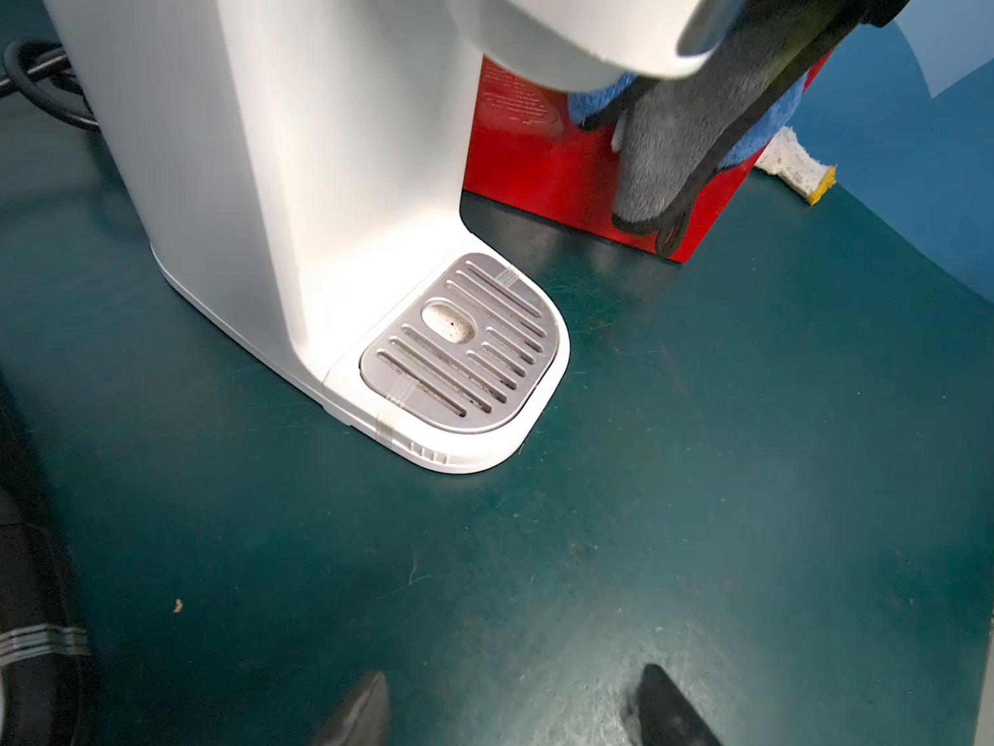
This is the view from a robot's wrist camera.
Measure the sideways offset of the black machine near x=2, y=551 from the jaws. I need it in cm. Left 15.2 cm
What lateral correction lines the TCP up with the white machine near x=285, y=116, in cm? Left 5.7 cm
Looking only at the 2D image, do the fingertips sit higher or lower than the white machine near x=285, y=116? Lower
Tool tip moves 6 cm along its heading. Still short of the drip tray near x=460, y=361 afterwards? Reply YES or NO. YES
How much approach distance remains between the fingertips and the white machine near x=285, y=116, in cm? 6.7 cm
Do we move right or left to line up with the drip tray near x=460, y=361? Left
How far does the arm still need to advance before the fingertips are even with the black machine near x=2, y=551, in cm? 3.5 cm
